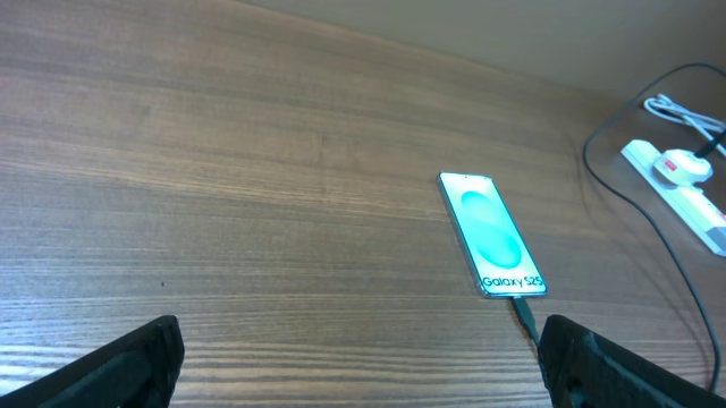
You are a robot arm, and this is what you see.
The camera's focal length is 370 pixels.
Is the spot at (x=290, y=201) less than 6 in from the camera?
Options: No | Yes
No
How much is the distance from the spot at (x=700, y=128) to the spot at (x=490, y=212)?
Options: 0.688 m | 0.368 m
0.688 m
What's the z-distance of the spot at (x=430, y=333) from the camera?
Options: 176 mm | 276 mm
276 mm
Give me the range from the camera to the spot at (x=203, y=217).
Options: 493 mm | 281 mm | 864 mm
281 mm
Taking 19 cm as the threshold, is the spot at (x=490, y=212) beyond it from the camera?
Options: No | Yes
Yes
